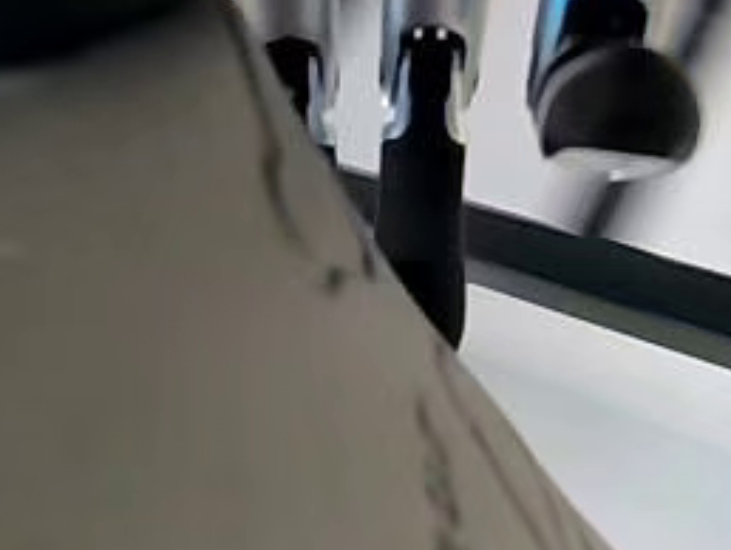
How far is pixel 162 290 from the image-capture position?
0.186ft

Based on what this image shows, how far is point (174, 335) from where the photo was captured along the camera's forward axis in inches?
2.20

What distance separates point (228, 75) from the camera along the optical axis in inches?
2.59

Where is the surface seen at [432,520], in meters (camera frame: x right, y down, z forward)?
(0.005, 0.019, 0.070)

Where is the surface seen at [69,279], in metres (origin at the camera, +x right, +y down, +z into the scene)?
(-0.018, 0.000, 0.052)

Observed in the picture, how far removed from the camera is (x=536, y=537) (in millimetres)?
80

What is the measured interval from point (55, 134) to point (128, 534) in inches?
1.00

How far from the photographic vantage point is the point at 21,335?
4.9cm

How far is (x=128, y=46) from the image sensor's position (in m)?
0.061

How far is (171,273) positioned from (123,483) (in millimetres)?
14

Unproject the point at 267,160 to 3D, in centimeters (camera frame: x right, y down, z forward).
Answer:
(-0.7, -0.9, 6.7)

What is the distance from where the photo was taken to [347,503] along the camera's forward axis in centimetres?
6.4

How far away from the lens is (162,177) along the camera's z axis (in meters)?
0.059

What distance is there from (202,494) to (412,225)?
9.0 centimetres

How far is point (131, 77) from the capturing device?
60mm
